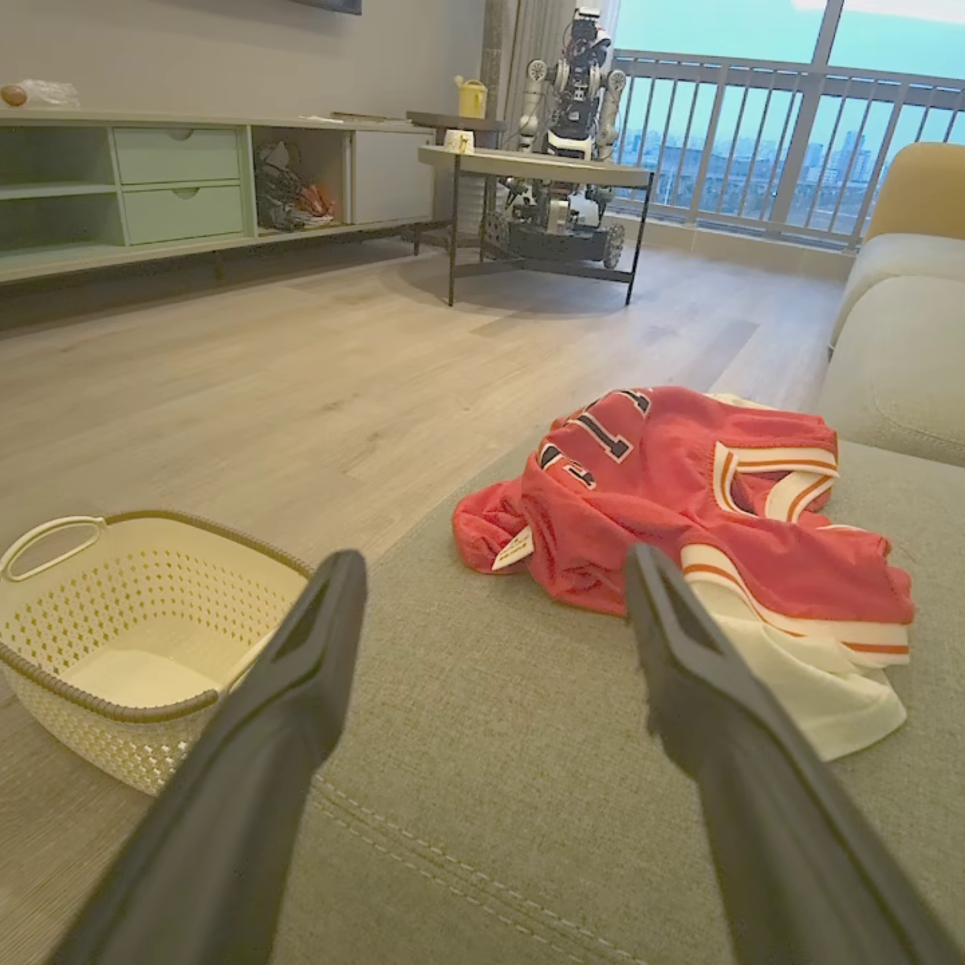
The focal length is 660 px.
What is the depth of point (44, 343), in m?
1.616
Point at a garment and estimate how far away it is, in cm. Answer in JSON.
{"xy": [678, 471], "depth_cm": 36.0}
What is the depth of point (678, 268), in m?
3.299
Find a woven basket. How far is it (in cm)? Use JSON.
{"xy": [123, 627], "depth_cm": 77.3}
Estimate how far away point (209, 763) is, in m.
0.066
